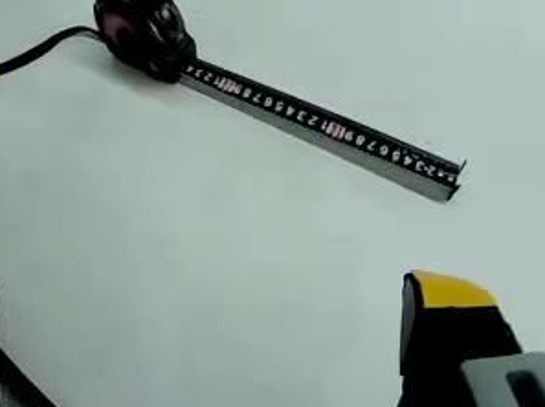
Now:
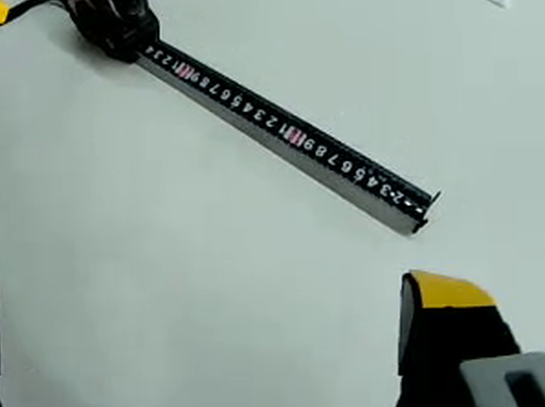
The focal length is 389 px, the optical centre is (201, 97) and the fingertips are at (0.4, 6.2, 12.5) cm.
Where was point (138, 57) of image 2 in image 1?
[180, 77]
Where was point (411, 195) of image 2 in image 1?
[442, 167]
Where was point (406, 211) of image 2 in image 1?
[440, 181]
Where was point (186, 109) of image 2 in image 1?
[233, 119]
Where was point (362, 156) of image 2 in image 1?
[395, 140]
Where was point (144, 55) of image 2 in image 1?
[185, 74]
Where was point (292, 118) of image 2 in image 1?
[331, 115]
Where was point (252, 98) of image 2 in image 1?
[292, 101]
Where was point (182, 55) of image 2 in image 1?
[222, 71]
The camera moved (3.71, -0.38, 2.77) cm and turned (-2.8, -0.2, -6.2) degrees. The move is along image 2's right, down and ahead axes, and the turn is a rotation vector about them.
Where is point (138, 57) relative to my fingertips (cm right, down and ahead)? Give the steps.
Match in image 1: (180, 77)
Lens distortion: small
Corrected for the turn = (180, 77) rotated by (2.8, 0.2, 6.2) degrees = (185, 56)
Disparity in x = 185 − 138 = 47 px
Pixels from centre = 185 − 201 = -16 px
Depth = (focal length × move right − pixels from centre × move ahead) ÷ disparity = (389 × 3.71 − (-16) × 2.77) ÷ 47 = (1443.19 − (-44.32)) ÷ 47 = 1487.51 ÷ 47 = 31.6 cm
Right of the camera = (x − centre x) × depth ÷ focal length = (138 − 201) × 31.6 ÷ 389 = -5.1 cm
Down from the camera = (y − centre y) × depth ÷ focal length = (57 − 97) × 31.6 ÷ 389 = -3.2 cm
Offset = (right, down, depth) − fingertips = (-5.1, -3.2, 31.6) − (0.4, 6.2, 12.5) = (-5.5, -9.4, 19.1) cm
If I closed now, would that point be between the fingertips? no
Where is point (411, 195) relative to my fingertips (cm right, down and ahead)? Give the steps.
Match in image 1: (442, 167)
Lens distortion: too large to triangulate
Estimated depth ≈ 21.2 cm
Right of the camera ≈ 13.1 cm
Down from the camera ≈ 6.1 cm
Offset = (right, down, depth) − fingertips = (13.1, 6.1, 21.2) − (0.4, 6.2, 12.5) = (12.7, -0.1, 8.7) cm
If I closed now, would that point be between the fingertips? no
